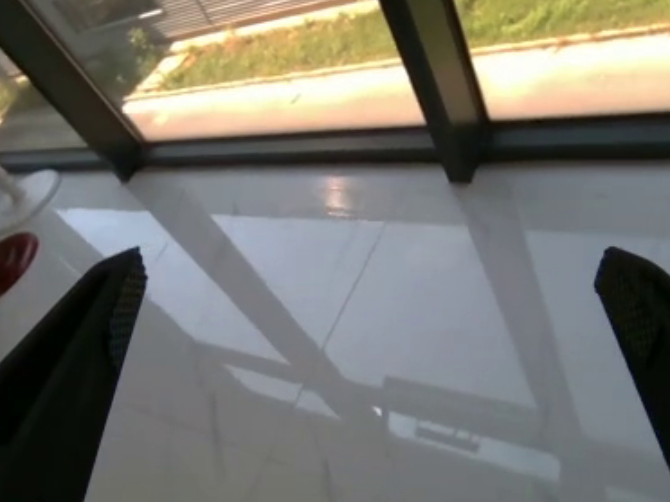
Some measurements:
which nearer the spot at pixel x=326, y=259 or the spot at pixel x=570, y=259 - the spot at pixel x=570, y=259
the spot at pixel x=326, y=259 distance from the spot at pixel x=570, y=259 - 49 centimetres
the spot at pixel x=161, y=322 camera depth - 136 centimetres
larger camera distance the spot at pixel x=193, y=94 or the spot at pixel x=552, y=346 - the spot at pixel x=193, y=94
